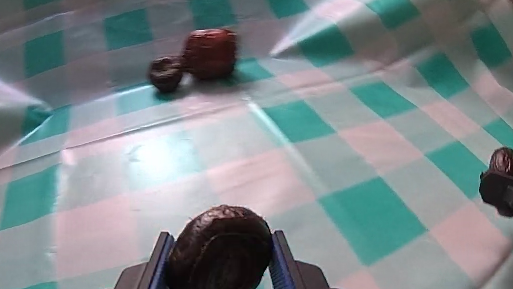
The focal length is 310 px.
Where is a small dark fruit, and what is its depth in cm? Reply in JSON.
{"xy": [166, 73], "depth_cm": 30.7}
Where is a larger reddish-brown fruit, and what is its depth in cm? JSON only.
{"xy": [211, 53], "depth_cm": 30.4}
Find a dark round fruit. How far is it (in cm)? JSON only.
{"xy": [218, 257], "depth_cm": 10.2}
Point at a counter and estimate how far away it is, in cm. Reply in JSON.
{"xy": [374, 197], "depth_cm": 18.8}
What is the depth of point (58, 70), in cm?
32.3
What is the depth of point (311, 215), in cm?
18.3
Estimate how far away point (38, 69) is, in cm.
31.8
